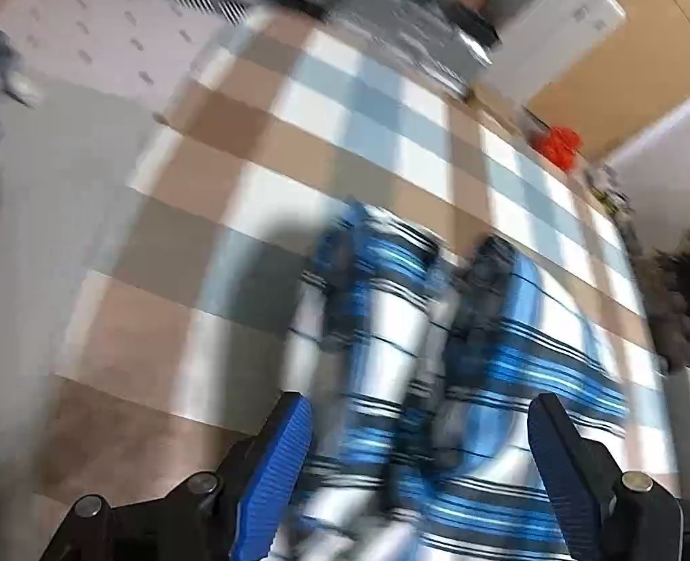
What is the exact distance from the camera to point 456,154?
1.477ft

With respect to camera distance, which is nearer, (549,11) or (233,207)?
(233,207)

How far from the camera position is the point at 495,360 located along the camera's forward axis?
0.216m

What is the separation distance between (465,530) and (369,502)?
0.189ft

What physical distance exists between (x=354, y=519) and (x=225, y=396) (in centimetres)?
10.0

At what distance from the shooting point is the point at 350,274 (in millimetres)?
234

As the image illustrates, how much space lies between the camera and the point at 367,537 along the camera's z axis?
0.174 metres

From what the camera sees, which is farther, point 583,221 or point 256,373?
point 583,221

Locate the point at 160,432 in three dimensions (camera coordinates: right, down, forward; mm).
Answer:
(-104, 80, 204)

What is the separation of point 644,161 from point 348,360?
2.417 m

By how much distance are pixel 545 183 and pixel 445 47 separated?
74.9 centimetres

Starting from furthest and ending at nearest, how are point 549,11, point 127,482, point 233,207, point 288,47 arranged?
point 549,11
point 288,47
point 233,207
point 127,482

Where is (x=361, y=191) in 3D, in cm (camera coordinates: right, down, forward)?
(1.3, -7.6, 35.5)

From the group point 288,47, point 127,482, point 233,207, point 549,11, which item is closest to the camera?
point 127,482

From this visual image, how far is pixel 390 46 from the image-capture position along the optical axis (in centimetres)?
107.1

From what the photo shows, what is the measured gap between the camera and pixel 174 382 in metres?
0.220

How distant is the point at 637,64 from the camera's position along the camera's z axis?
4.891 feet

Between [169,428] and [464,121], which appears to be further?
[464,121]

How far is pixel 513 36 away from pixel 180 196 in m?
1.380

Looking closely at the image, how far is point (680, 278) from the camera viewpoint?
130.4 centimetres

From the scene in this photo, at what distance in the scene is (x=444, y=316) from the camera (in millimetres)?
247

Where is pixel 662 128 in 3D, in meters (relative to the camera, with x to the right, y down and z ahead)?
(1.719, -0.889, 1.724)

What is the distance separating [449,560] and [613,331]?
0.406m
